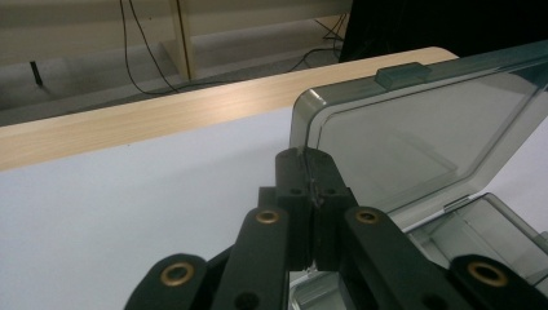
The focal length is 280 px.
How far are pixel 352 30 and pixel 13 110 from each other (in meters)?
1.603

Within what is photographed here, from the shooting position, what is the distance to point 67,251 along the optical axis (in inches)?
8.54

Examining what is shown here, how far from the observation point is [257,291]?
0.050 m

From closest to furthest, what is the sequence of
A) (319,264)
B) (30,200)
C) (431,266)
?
1. (431,266)
2. (319,264)
3. (30,200)

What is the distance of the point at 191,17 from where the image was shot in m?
1.303

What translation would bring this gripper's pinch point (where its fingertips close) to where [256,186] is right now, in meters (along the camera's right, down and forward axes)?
(-0.027, 0.023, 0.160)

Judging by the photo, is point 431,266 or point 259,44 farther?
point 259,44

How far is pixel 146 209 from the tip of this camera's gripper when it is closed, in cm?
18.5

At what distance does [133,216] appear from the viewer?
9.50 inches

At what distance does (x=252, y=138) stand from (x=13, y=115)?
59.08 inches

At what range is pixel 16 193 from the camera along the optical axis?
245 millimetres

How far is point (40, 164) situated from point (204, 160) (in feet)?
0.506

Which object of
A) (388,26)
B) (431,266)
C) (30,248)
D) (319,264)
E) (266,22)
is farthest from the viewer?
(266,22)

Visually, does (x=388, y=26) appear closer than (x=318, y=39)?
Yes

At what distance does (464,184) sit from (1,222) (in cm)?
39.4

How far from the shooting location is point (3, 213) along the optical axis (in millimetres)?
232

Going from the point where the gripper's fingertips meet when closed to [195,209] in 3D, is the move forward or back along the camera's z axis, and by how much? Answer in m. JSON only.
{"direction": "forward", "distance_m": 0.137}

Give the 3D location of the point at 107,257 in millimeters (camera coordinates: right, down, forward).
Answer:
(-129, 80, 216)

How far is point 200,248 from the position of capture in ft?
0.748

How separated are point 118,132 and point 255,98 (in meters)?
0.182

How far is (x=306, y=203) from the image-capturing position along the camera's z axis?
0.080 meters

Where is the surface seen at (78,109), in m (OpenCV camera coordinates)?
(-0.930, -0.219, 1.319)

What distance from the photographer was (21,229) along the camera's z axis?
0.739 feet

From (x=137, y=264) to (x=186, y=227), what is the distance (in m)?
0.045

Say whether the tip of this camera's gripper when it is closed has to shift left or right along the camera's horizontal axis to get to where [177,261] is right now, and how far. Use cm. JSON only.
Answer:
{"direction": "left", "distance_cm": 3.0}

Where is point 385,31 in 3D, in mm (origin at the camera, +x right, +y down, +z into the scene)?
(515, -572, 1290)

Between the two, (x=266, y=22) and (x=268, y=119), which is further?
(x=266, y=22)
